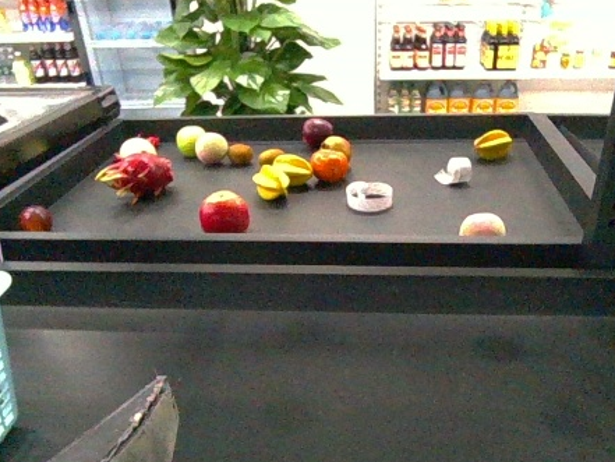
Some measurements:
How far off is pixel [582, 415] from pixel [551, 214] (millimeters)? 574
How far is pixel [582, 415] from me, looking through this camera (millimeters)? 630
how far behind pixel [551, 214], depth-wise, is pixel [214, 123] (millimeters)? 572
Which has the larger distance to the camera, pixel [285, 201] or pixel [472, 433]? pixel [285, 201]
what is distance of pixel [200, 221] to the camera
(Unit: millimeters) 1102
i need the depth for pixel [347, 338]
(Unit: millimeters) 790
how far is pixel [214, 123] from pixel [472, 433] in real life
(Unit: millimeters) 1286
